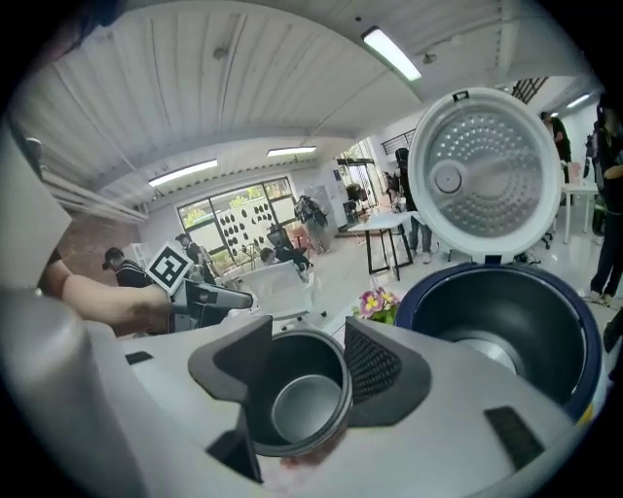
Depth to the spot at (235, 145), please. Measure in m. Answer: I'd say 2.175 metres.
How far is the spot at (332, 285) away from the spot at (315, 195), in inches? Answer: approx 133.0 inches
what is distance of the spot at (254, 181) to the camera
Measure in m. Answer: About 4.026 metres from the camera.
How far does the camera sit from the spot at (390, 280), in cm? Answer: The depth is 174.8 centimetres.
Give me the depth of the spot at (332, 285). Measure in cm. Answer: Maybe 220.8 centimetres.
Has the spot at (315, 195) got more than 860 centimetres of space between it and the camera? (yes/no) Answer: no
